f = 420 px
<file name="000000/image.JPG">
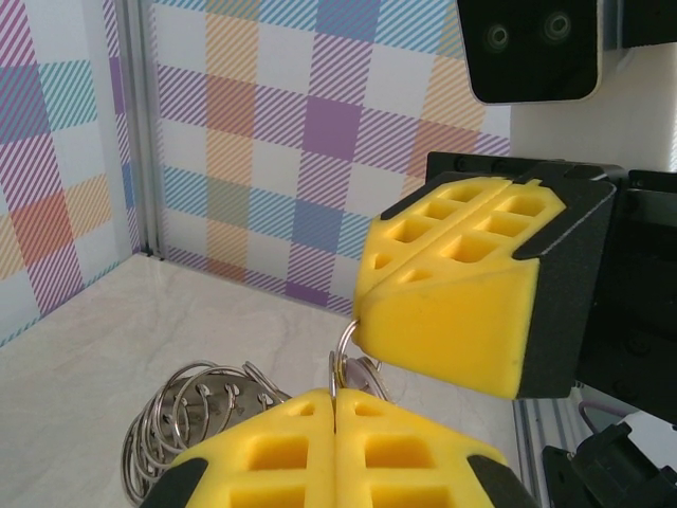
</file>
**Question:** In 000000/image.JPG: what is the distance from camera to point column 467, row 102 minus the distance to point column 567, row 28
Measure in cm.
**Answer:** By about 47.5 cm.

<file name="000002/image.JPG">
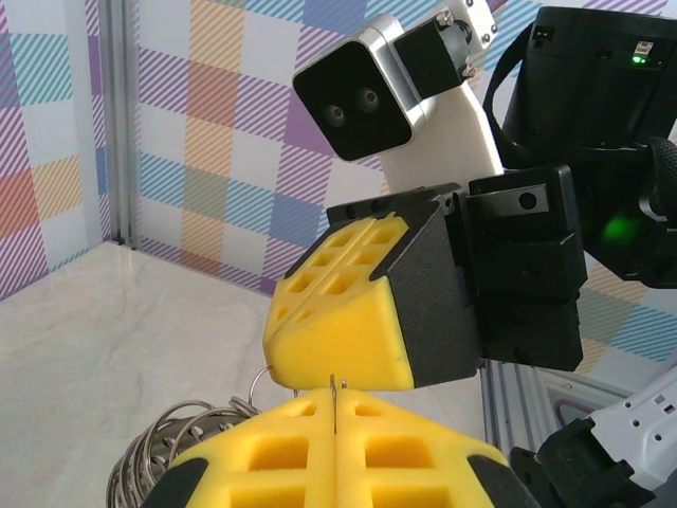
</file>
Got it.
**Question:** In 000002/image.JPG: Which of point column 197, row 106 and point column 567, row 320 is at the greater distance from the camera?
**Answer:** Farther: point column 197, row 106

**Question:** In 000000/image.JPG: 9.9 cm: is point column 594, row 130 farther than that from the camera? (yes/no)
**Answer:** Yes

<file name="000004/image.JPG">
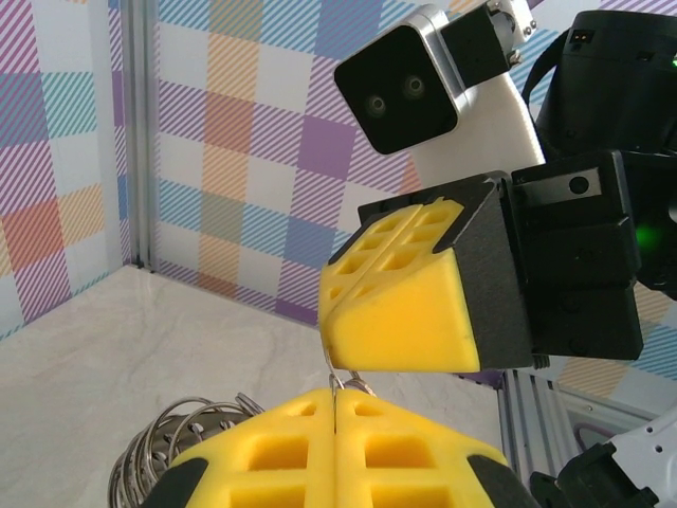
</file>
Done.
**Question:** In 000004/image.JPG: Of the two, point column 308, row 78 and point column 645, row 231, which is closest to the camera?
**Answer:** Point column 645, row 231 is nearer.

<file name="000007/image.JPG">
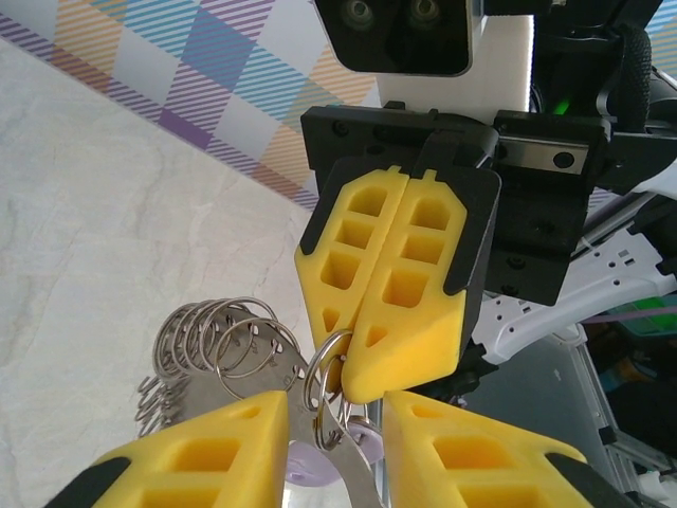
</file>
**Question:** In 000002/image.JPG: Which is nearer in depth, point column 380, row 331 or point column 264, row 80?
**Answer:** I'd say point column 380, row 331.

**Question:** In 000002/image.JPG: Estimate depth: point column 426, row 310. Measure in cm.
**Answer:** 12.3 cm, roughly.

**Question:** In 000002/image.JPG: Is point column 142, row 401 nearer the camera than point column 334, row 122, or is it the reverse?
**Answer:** I'd say point column 334, row 122.

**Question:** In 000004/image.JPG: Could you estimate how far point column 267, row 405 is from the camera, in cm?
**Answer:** That's 56.5 cm.

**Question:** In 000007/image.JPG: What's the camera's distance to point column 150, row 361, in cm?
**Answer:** Roughly 41.2 cm.

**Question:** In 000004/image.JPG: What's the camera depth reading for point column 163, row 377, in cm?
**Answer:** 57.3 cm.

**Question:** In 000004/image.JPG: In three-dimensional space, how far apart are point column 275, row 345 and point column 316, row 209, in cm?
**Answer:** 23.9 cm or so.

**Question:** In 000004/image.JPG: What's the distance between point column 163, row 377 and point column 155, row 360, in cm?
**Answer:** 3.7 cm or so.

